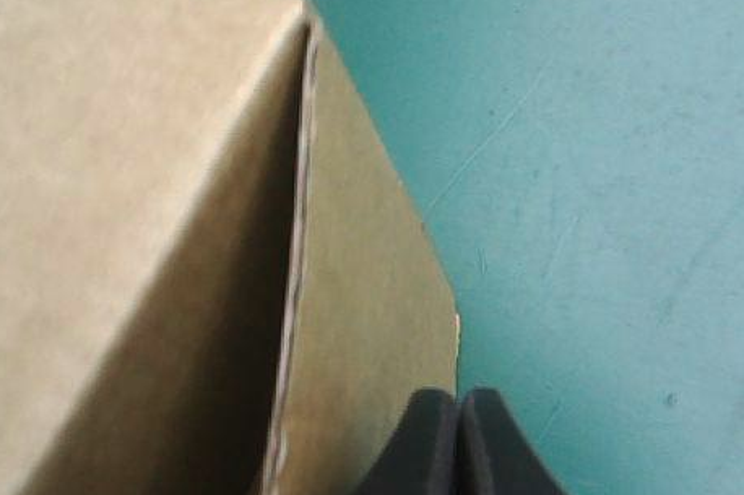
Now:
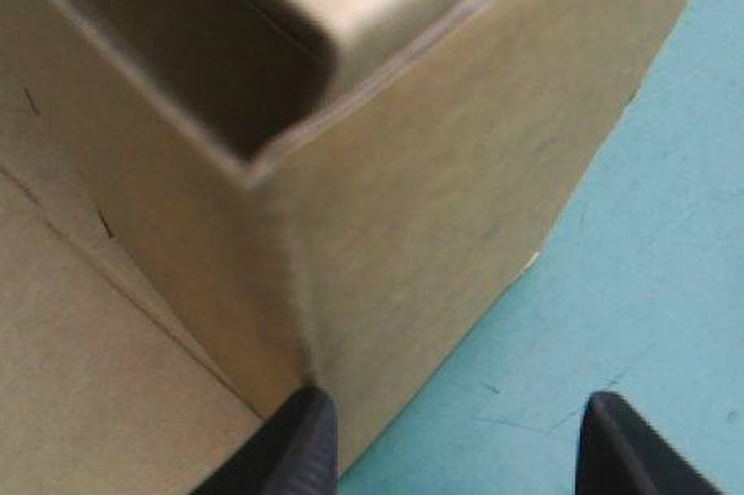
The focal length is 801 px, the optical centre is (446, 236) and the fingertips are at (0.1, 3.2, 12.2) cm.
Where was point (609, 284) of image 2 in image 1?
[525, 319]
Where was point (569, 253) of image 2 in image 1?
[480, 304]
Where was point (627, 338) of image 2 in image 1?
[556, 362]
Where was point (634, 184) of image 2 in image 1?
[517, 212]
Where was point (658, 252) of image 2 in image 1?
[559, 269]
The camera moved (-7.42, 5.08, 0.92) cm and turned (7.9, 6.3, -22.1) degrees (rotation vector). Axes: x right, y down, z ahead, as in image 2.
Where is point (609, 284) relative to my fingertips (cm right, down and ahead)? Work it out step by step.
Match in image 1: (525, 319)
Lens distortion: small
Corrected for the turn = (525, 319) rotated by (-7.9, -6.3, 22.1) degrees = (380, 437)
Parallax in x = 380 − 609 = -229 px
Pixels from centre = 380 − 446 = -66 px
Depth = (focal length × move right − pixels from centre × move ahead) / parallax = (801 × (-7.42) − (-66) × 0.92) / (-229) = (-5943.42 − (-60.72)) / (-229) = -5882.7 / (-229) = 25.7 cm
Right of the camera = (x − centre x) × depth / focal length = (609 − 446) × 25.7 / 801 = 5.2 cm
Down from the camera = (y − centre y) × depth / focal length = (284 − 236) × 25.7 / 801 = 1.5 cm
From the fingertips = (right, down, depth) − fingertips = (5.2, 1.5, 25.7) − (0.1, 3.2, 12.2) = (5.1, -1.7, 13.5) cm
Would the fingertips close on that exact spot? no
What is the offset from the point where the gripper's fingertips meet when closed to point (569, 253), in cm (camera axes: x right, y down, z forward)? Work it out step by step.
Match in image 1: (480, 304)
Lens distortion: small
Corrected for the turn = (480, 304) rotated by (-7.9, -6.3, 22.1) degrees = (343, 406)
Parallax in x = 343 − 569 = -226 px
Pixels from centre = 343 − 446 = -103 px
Depth = (focal length × move right − pixels from centre × move ahead) / parallax = (801 × (-7.42) − (-103) × 0.92) / (-226) = (-5943.42 − (-94.76)) / (-226) = -5848.66 / (-226) = 25.9 cm
Right of the camera = (x − centre x) × depth / focal length = (569 − 446) × 25.9 / 801 = 4.0 cm
Down from the camera = (y − centre y) × depth / focal length = (253 − 236) × 25.9 / 801 = 0.5 cm
From the fingertips = (right, down, depth) − fingertips = (4.0, 0.5, 25.9) − (0.1, 3.2, 12.2) = (3.9, -2.7, 13.7) cm
Would the fingertips close on that exact spot? no
